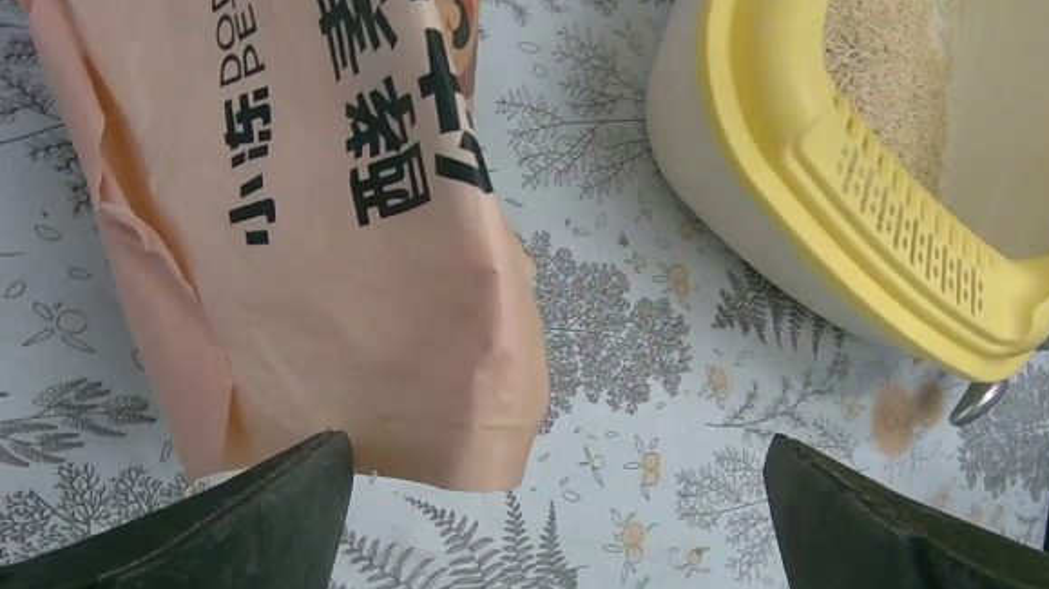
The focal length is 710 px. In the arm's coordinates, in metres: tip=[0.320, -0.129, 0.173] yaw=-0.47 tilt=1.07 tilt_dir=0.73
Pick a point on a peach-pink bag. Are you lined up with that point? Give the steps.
Peach-pink bag: at (308, 198)
Going straight down, the gripper lands at: (348, 437)
Offset right in the image ≈ -0.048 m
Offset up in the image ≈ 0.051 m
Image right, in the arm's axes = (cos(yaw), sin(yaw)) = (cos(-0.47), sin(-0.47)) = (0.892, -0.453)
Image up, in the arm's axes = (-sin(yaw), cos(yaw)) = (0.453, 0.892)
Move = offset right * image right + offset up * image up = -0.048 * (0.892, -0.453) + 0.051 * (0.453, 0.892) = (-0.020, 0.067) m
Goal = tip + move = (0.320, -0.129) + (-0.020, 0.067) = (0.300, -0.062) m
Distance to move = sqrt((-0.020)^2 + 0.067^2) = 0.070 m
Lined up (within 0.02 m)? 0.070 >= 0.02, so no
